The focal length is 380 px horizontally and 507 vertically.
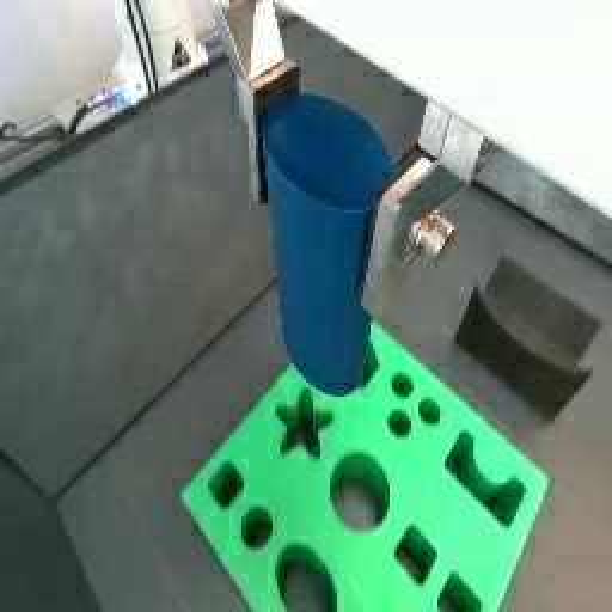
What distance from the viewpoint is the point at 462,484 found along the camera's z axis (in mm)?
363

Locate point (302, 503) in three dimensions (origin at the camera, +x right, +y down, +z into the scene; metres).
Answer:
(0.003, 0.126, 0.322)

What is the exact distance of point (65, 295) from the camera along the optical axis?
0.378m

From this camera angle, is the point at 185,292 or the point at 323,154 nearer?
the point at 323,154

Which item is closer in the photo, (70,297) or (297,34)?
(70,297)

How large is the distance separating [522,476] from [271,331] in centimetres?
28.7

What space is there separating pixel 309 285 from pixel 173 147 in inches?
13.82

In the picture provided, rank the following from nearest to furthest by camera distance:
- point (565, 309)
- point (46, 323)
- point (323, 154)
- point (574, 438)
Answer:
point (323, 154), point (46, 323), point (574, 438), point (565, 309)

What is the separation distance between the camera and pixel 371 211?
0.122 meters

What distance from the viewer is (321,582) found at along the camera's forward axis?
1.094 ft

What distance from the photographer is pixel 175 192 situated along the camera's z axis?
1.426 ft

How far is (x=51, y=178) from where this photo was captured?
372 millimetres

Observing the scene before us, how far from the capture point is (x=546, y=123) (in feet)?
0.208

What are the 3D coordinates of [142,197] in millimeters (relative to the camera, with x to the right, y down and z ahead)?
(-175, -93, 416)

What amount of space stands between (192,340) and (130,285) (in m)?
0.084

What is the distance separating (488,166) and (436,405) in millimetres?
360

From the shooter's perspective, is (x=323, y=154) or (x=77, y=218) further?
(x=77, y=218)

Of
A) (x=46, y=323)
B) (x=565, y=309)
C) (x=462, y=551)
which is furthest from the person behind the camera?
(x=565, y=309)

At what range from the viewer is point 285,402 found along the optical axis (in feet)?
1.208

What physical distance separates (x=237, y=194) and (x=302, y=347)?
12.99 inches

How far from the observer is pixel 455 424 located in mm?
353

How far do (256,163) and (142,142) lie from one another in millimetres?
322

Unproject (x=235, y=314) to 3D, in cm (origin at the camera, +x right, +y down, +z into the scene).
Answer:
(-8.0, 0.5, 47.5)
